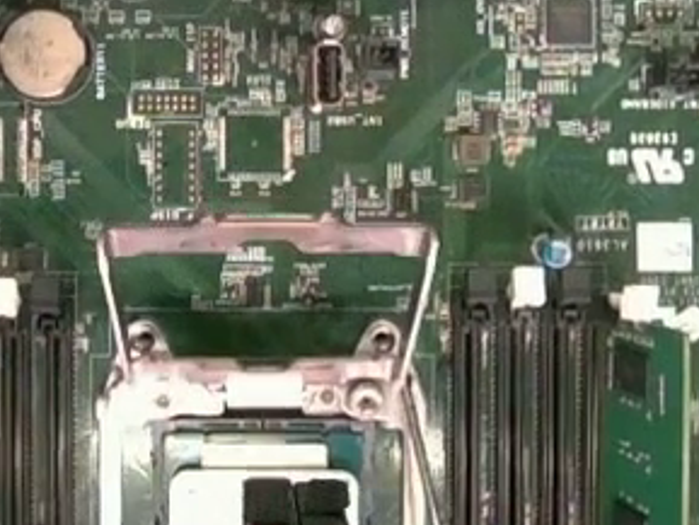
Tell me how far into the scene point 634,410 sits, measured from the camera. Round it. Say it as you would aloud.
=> Nine inches.
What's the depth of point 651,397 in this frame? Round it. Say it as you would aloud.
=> Eight inches.
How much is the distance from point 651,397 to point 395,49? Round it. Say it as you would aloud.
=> Four inches.
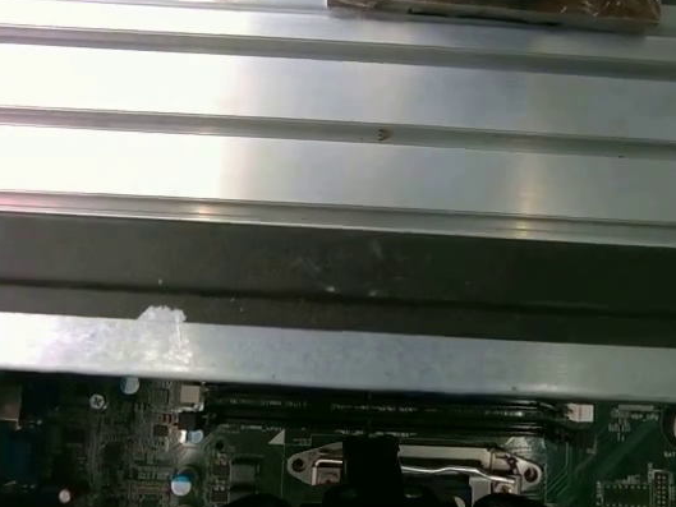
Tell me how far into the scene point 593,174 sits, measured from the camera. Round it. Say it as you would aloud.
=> Ten inches.
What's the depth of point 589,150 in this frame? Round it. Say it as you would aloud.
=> Ten inches.
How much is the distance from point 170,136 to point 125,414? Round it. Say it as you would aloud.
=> Five inches.
